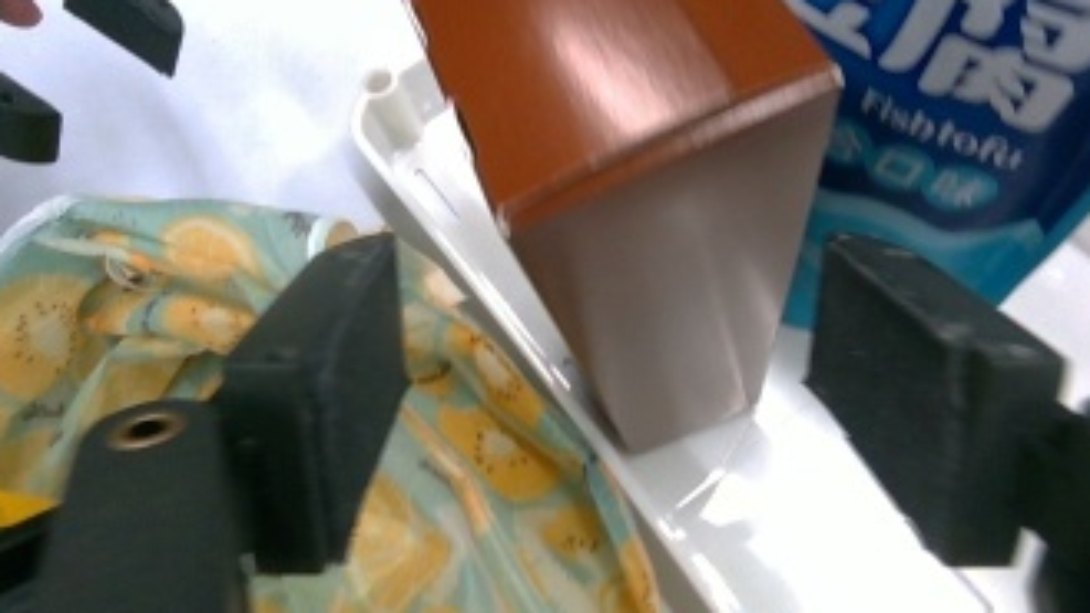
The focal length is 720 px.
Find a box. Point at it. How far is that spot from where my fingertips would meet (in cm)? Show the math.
Where the fingertips would meet: pixel (625, 303), depth ≈ 11.2 cm
Box: pixel (647, 213), depth ≈ 10.9 cm
Ahead = object depth - fingertip depth = 10.9 - 11.2 = -0.3 cm
Right of the fingertips ≈ 0.3 cm
Down from the fingertips ≈ -1.4 cm
Distance = sqrt(ahead^2 + right^2 + down^2) = sqrt((-0.3)^2 + 0.3^2 + (-1.4)^2) = 1.5 cm
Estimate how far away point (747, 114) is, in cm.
9.8
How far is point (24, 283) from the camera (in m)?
0.24
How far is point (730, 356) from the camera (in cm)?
19.1
